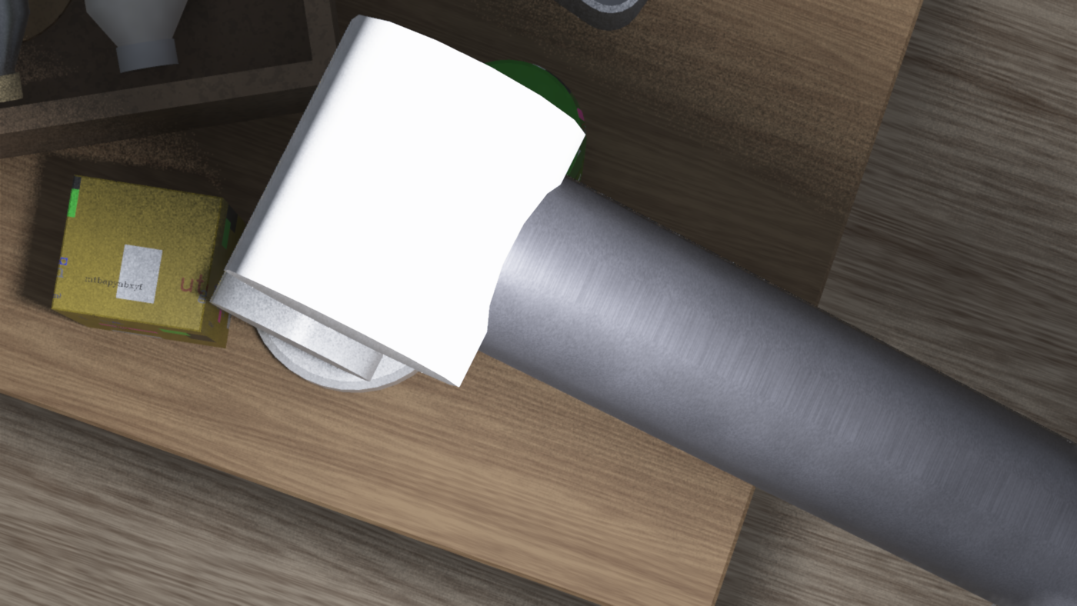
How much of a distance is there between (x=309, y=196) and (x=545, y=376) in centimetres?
10.4

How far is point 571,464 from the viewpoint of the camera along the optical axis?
1.461 m

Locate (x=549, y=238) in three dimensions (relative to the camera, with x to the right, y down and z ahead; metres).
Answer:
(0.003, -0.020, 0.874)

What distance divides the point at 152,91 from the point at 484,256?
22.69 inches

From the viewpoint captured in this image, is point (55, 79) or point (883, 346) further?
point (55, 79)

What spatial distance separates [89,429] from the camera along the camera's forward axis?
211.2 cm

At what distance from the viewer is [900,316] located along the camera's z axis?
212.2 centimetres

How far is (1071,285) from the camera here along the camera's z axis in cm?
212.4

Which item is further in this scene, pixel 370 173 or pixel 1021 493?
pixel 1021 493

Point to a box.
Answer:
(145, 261)

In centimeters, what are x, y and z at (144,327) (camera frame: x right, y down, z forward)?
(-19.6, 1.2, 139.3)

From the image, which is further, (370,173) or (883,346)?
(883,346)

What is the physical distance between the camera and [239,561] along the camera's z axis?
2.104m

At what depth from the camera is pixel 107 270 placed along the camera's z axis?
1.355m

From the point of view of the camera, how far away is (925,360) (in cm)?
211.9

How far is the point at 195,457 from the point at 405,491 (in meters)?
0.111

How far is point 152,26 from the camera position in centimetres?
142.1

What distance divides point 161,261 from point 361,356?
14.1cm
